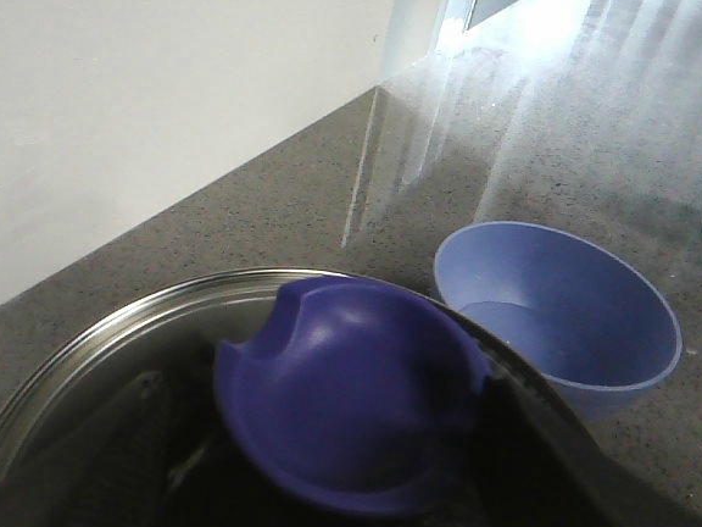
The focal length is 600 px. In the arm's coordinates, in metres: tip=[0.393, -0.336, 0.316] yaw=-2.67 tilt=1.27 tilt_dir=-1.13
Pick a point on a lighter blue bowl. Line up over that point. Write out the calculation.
Lighter blue bowl: pixel (561, 299)
Where the gripper would land: (321, 439)
Offset right in the image ~ 0.195 m
Offset up in the image ~ 0.250 m
Image right, in the arm's axes = (cos(yaw), sin(yaw)) = (cos(-2.67), sin(-2.67)) = (-0.891, -0.454)
Image up, in the arm's axes = (-sin(yaw), cos(yaw)) = (0.454, -0.891)
Move = offset right * image right + offset up * image up = 0.195 * (-0.891, -0.454) + 0.250 * (0.454, -0.891) = (-0.060, -0.311) m
Target = tip + move = (0.393, -0.336) + (-0.060, -0.311) = (0.333, -0.647) m
Distance to move = sqrt((-0.060)**2 + (-0.311)**2) = 0.317 m
Lined up before the move (within 0.02 m)? 0.317 >= 0.02, so no
